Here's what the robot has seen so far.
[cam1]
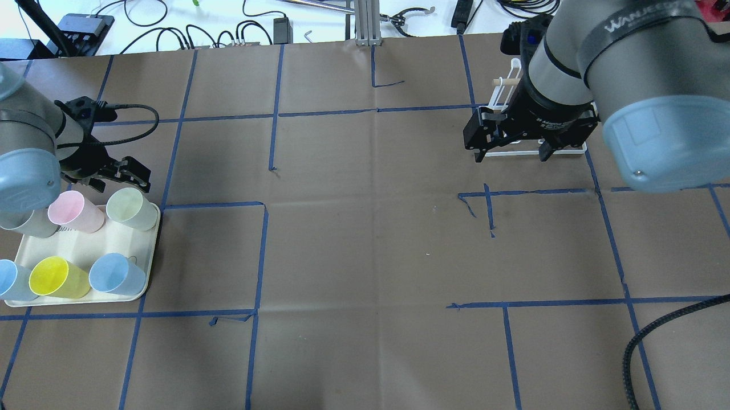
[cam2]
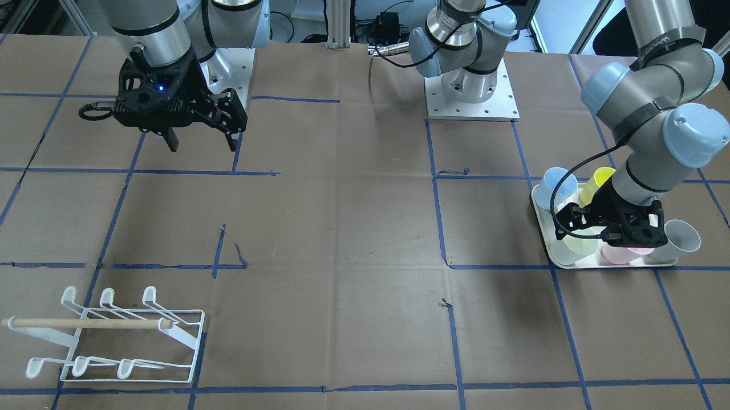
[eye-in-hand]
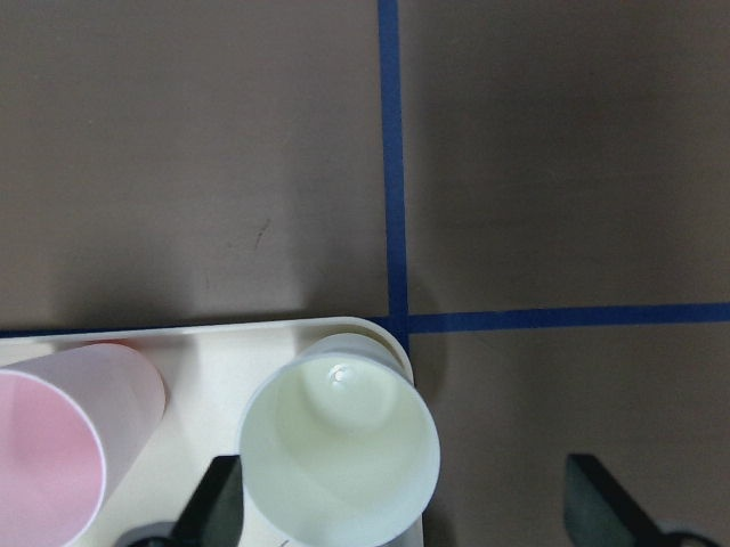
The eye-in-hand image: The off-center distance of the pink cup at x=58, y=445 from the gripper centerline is 16.4 centimetres to the left.
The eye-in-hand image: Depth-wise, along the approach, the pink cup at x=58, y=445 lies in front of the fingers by 9.3 centimetres.
